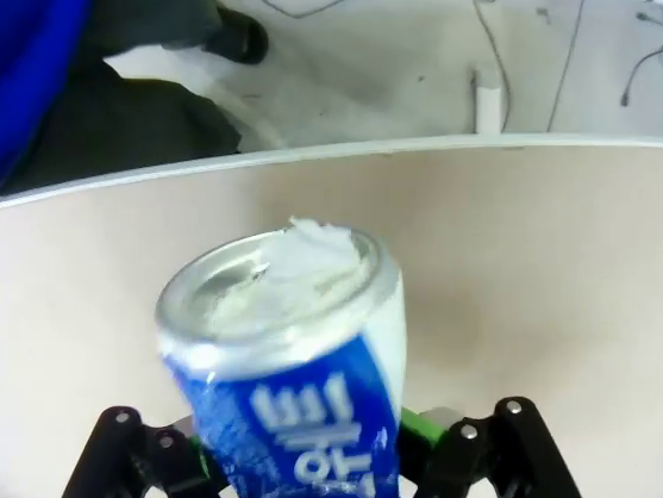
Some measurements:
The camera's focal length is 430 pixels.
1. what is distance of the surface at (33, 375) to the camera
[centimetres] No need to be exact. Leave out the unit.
18
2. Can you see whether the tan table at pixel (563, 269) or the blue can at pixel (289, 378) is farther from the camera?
tan table
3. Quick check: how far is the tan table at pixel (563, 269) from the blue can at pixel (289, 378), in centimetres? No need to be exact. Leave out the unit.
12
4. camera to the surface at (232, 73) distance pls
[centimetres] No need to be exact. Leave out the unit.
81
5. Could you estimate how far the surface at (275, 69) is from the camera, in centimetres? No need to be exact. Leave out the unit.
81
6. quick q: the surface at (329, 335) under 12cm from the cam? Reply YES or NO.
YES
